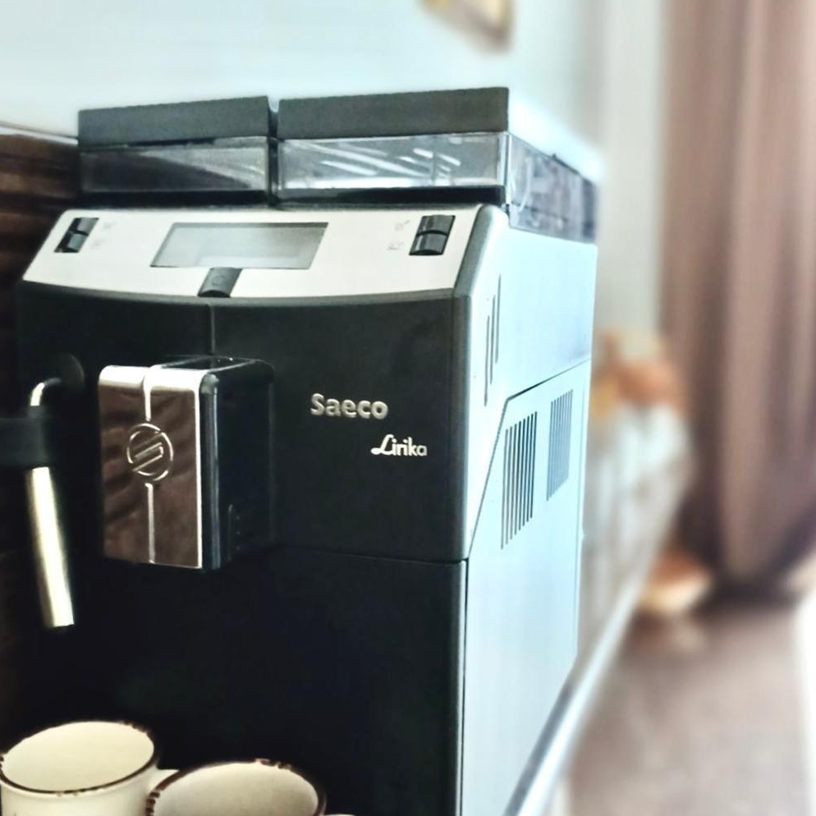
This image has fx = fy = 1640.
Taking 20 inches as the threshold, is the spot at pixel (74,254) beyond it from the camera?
Yes
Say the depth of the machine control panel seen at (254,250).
About 29.3 inches
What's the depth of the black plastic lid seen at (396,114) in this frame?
About 29.6 inches
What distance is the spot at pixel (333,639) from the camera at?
About 29.1 inches
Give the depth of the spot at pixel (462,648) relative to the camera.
About 28.4 inches
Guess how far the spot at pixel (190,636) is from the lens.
About 30.1 inches
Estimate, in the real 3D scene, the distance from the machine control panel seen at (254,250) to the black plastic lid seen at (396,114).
About 3.6 inches
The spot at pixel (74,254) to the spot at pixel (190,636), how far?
About 7.4 inches
